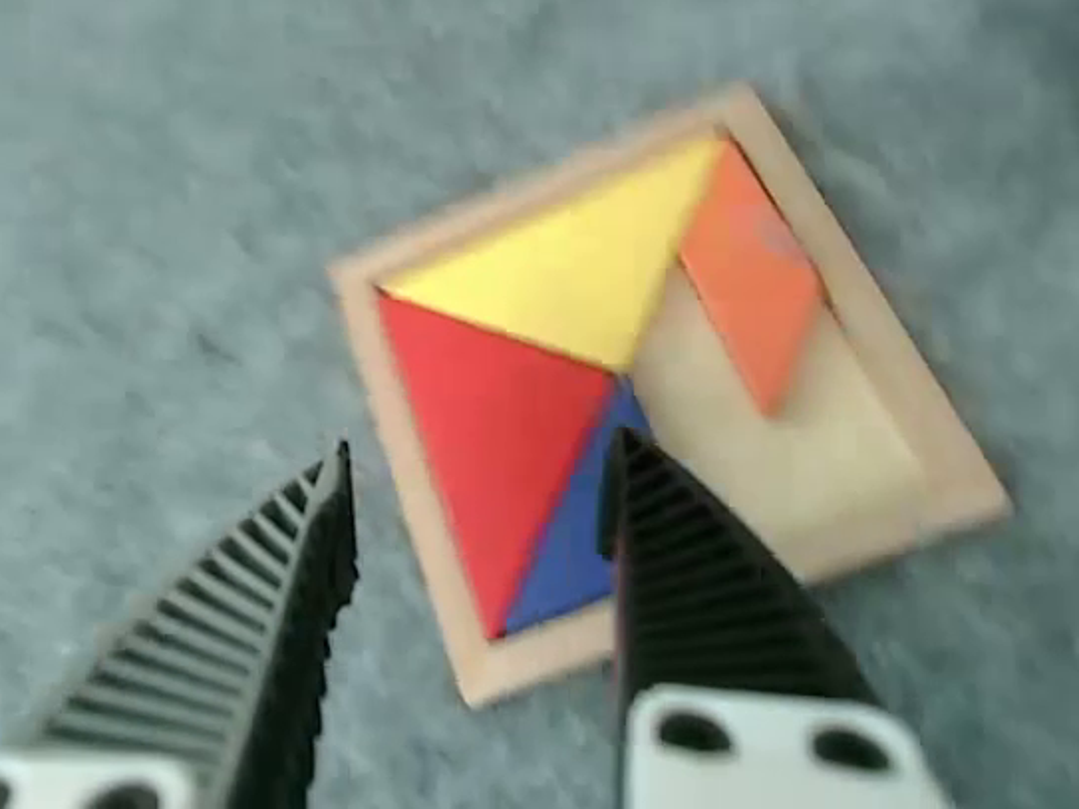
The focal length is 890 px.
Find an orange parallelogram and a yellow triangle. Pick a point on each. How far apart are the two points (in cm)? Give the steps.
Orange parallelogram: pixel (750, 277), depth ~ 21.4 cm
Yellow triangle: pixel (573, 265), depth ~ 22.8 cm
Offset across the image ~ 4.0 cm
Depth offset = 22.8 - 21.4 = 1.4 cm
Total distance = sqrt(offset across the image**2 + depth offset**2) = sqrt(4.0**2 + 1.4**2) = 4.2 cm
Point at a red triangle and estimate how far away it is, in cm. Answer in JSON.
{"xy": [493, 420], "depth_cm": 21.6}
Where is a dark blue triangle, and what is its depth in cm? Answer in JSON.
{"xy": [573, 545], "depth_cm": 20.3}
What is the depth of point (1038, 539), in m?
0.185
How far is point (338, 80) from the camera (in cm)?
28.6
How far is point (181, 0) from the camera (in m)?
0.321
